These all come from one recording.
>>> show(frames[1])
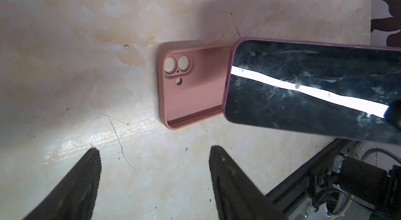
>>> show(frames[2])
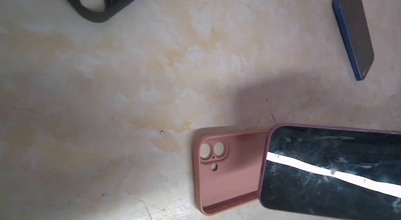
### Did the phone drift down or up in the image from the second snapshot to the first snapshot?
up

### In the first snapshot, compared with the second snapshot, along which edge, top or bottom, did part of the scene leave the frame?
top

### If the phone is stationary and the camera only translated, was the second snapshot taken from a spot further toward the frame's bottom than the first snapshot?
no

